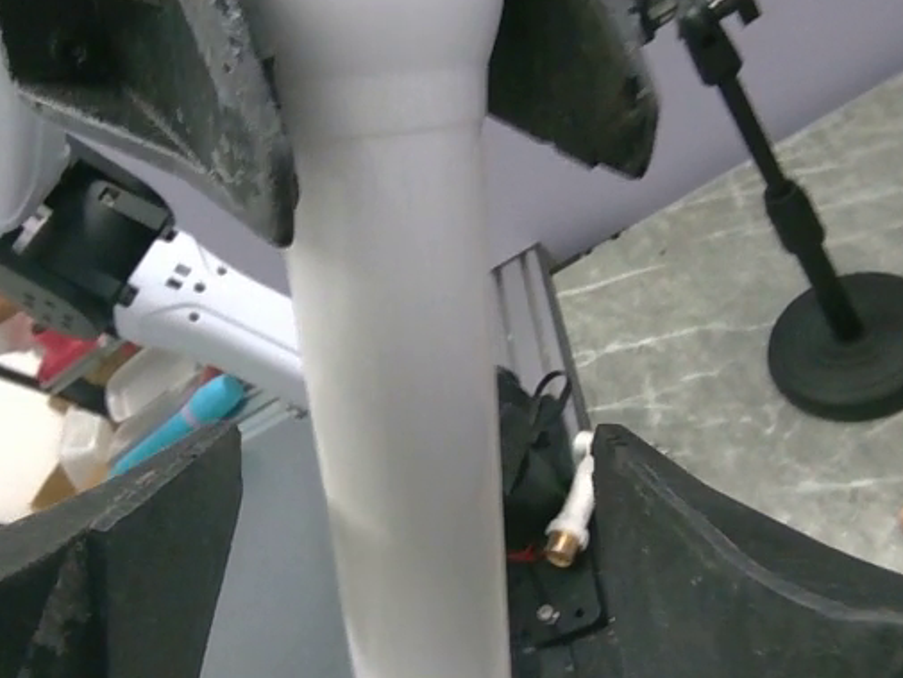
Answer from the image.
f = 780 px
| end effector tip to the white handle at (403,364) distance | 29 mm |
